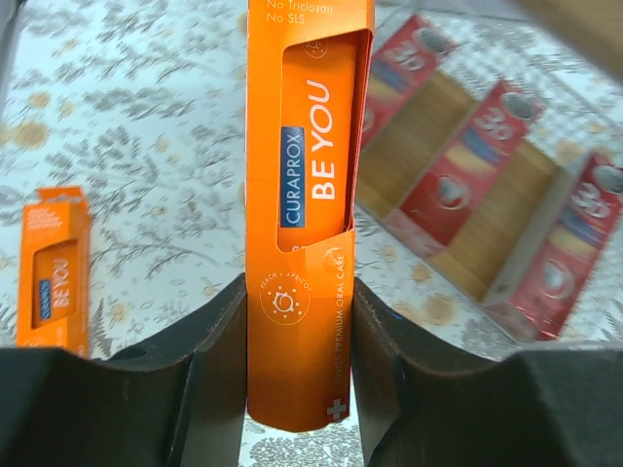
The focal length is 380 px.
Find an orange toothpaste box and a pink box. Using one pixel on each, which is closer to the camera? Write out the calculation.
Orange toothpaste box: pixel (308, 65), depth ≈ 12.3 cm
Pink box: pixel (531, 297), depth ≈ 32.0 cm
Depths: 12.3 < 32.0
Closer: orange toothpaste box
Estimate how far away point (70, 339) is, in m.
0.287
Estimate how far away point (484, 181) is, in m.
0.348
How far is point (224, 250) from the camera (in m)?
0.352
